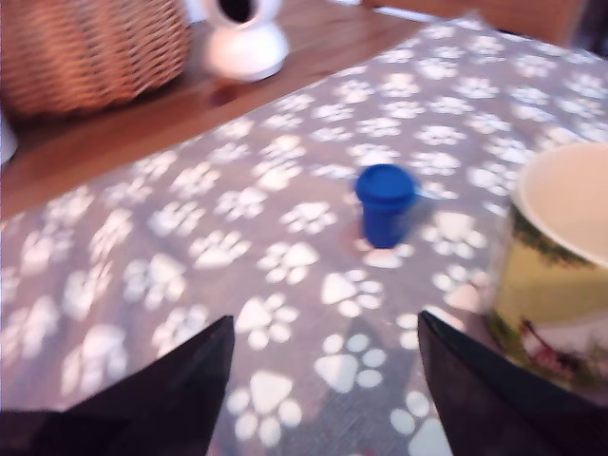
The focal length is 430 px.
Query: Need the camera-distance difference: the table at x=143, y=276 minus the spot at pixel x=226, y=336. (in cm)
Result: It's 13.4 centimetres farther away.
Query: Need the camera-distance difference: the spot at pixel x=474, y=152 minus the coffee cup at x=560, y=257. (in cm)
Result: It's 17.4 centimetres farther away.
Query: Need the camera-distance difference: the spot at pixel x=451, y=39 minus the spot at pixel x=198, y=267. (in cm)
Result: It's 23.0 centimetres farther away.
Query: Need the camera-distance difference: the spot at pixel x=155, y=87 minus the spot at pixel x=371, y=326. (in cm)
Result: It's 21.5 centimetres farther away.
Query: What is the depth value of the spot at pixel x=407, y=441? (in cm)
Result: Roughly 17.9 centimetres.
